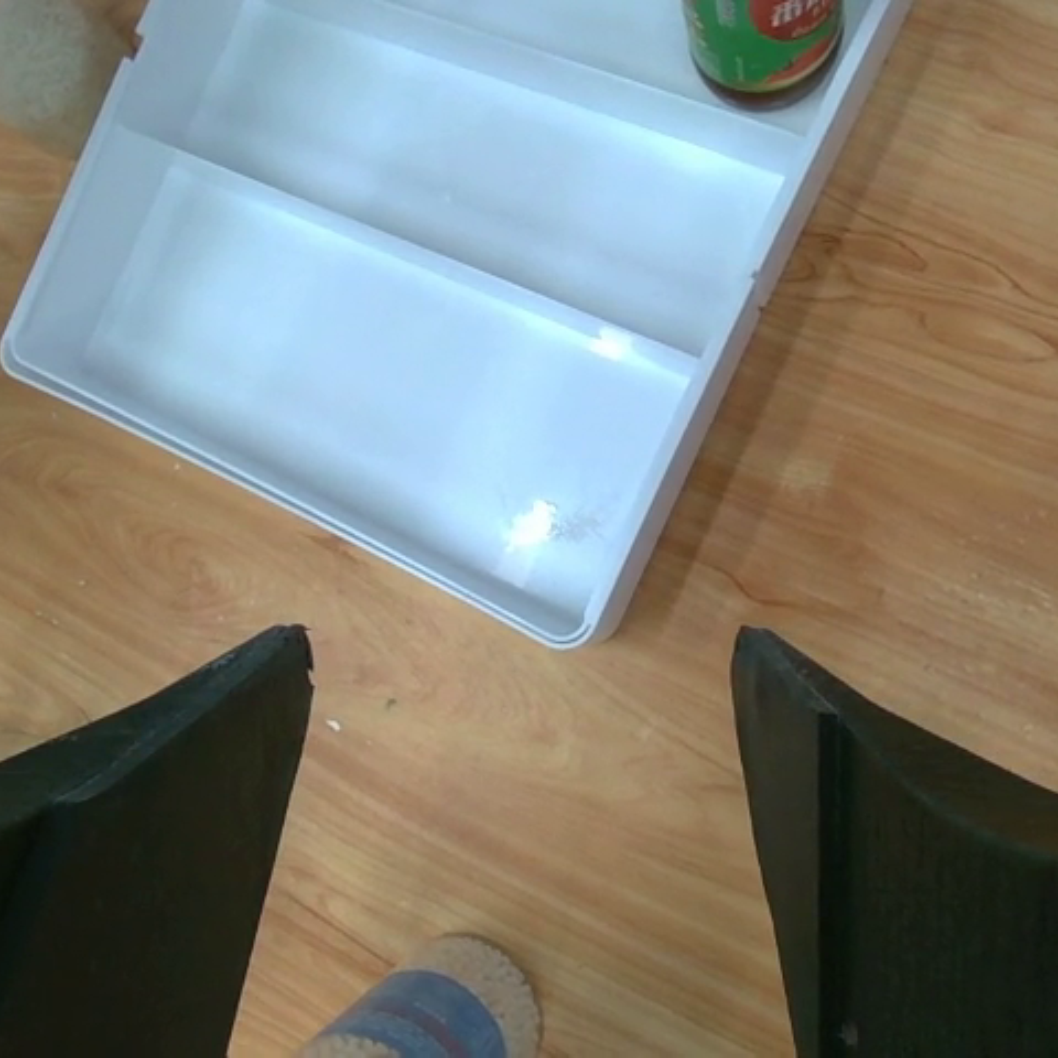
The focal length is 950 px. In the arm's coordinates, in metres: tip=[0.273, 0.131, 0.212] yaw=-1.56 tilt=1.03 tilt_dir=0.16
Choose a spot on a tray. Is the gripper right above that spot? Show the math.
Tray: pixel (424, 230)
Spot straight below the gripper: (675, 654)
Gap right in the picture ≈ -0.095 m
Gap up in the picture ≈ 0.167 m
Picture right, in the arm's axes = (cos(yaw), sin(yaw)) = (cos(-1.56), sin(-1.56)) = (0.011, -1.000)
Picture up, in the arm's axes = (-sin(yaw), cos(yaw)) = (1.000, 0.011)
Move = gap right × picture right + gap up × picture up = -0.095 × (0.011, -1.000) + 0.167 × (1.000, 0.011) = (0.166, 0.097) m
Goal = tip + move = (0.273, 0.131) + (0.166, 0.097) = (0.439, 0.228) m
Distance to move = √(0.166² + 0.097²) = 0.192 m
Lined up (within 0.02 m)? 0.192 ≥ 0.02, so no
